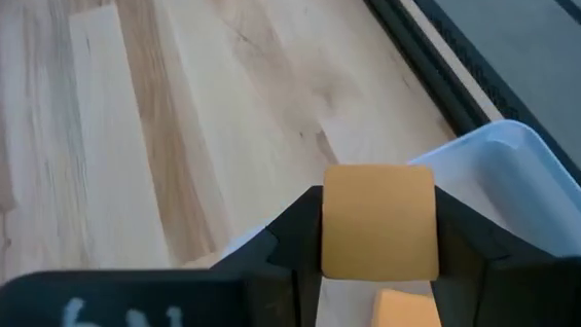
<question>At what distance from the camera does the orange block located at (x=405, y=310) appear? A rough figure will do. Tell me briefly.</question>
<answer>The orange block located at (x=405, y=310) is at a depth of 18 centimeters.</answer>
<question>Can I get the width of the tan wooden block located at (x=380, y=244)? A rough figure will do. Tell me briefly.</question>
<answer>The tan wooden block located at (x=380, y=244) measures 3 centimeters across.</answer>
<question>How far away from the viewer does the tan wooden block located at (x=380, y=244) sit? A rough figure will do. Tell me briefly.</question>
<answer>The distance from the camera to the tan wooden block located at (x=380, y=244) is 8 centimeters.</answer>
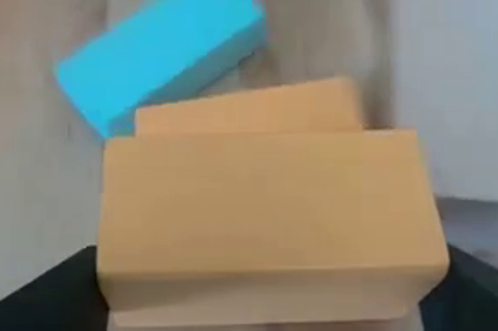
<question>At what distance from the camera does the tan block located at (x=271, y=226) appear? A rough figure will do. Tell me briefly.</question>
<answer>The tan block located at (x=271, y=226) is at a depth of 10 centimeters.</answer>
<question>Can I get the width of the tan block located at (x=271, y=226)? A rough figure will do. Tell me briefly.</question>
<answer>The tan block located at (x=271, y=226) measures 4 centimeters across.</answer>
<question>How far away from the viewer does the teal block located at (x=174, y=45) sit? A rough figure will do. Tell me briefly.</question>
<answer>The distance from the camera to the teal block located at (x=174, y=45) is 17 centimeters.</answer>
